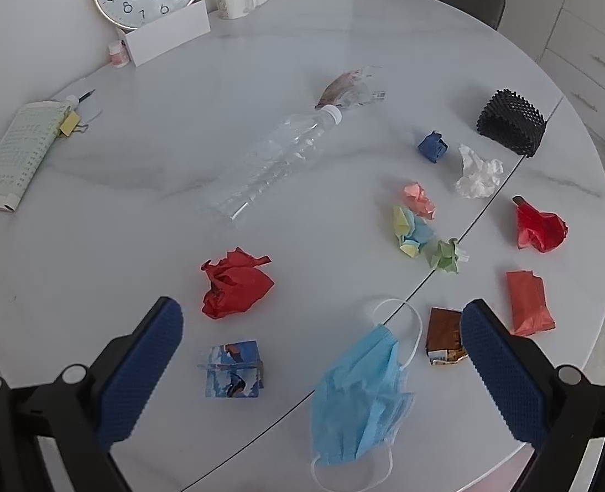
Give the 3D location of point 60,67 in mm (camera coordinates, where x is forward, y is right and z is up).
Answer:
(533, -549, 374)

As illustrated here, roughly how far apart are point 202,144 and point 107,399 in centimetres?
45.3

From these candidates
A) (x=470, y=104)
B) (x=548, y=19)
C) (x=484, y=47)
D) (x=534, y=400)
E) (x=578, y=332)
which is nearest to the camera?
(x=534, y=400)

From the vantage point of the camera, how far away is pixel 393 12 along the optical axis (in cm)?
66.9

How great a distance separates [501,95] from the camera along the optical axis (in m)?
0.459

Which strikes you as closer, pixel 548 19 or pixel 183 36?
pixel 183 36

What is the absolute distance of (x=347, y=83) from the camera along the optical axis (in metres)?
0.463

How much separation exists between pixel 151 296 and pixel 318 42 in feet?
1.828

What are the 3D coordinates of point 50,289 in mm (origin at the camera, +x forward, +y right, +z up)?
(368, -342, -68)

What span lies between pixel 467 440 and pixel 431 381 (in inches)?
3.15

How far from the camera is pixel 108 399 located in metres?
0.068

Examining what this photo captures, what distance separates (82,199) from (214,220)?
0.754ft

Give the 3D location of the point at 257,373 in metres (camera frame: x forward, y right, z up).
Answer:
(0.299, -0.042, -0.119)

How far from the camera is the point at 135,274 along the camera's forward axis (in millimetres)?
378

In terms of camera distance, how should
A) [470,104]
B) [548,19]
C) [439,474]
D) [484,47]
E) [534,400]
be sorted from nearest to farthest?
[534,400], [439,474], [470,104], [484,47], [548,19]

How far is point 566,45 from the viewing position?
4.060ft

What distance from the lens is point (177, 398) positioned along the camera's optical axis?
0.313m

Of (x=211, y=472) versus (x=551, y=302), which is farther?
(x=551, y=302)

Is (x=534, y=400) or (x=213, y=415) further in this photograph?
(x=213, y=415)

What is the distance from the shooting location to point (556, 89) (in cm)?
53.6

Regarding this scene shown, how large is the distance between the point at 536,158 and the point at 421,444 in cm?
45.4

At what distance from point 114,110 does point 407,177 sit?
52.3cm

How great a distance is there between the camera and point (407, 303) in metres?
0.353
